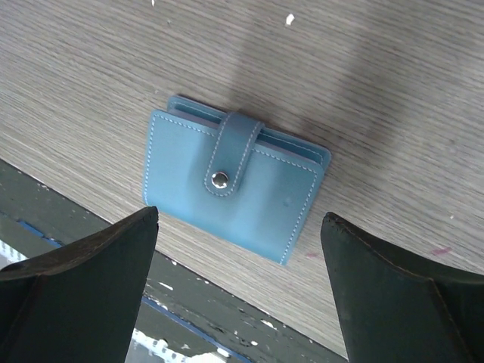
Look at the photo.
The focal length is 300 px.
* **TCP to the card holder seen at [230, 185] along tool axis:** 2.5 centimeters
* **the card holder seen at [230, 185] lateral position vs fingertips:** Left: 0.4 centimeters
